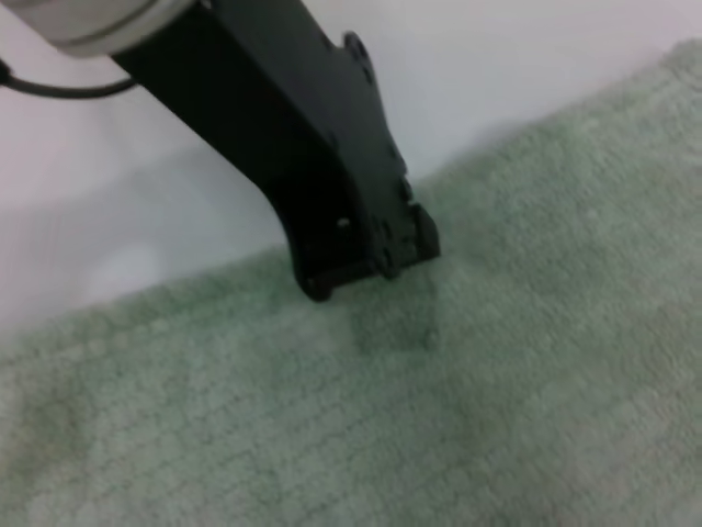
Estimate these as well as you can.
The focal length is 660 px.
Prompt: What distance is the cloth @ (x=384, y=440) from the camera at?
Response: 22.0 centimetres

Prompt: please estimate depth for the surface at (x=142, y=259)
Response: 26.6 centimetres

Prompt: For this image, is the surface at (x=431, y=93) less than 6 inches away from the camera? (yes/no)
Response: No

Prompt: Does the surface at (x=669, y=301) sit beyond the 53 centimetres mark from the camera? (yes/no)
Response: No

